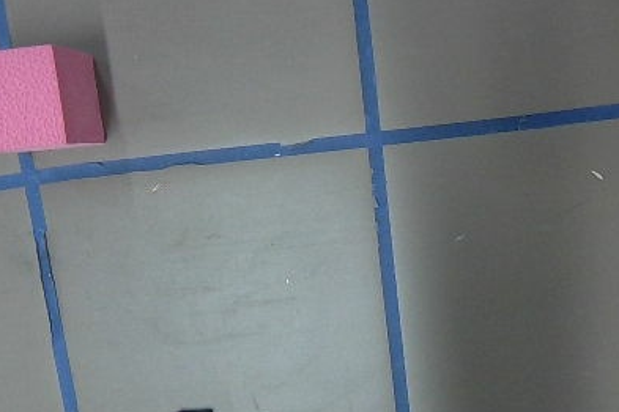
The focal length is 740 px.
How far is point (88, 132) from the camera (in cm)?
47.9
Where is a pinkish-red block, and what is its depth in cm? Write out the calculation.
Pixel: (30, 98)
Edges: (24, 47), (36, 150)
Span in pixels = sqrt((36 - 24)^2 + (150 - 47)^2) = 104 px
Real span: about 6.2 cm
Distance = focal length * real span / span in pixels = 740 * 6.2 / 104 = 44.1 cm
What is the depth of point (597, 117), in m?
0.493
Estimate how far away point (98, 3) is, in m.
0.490
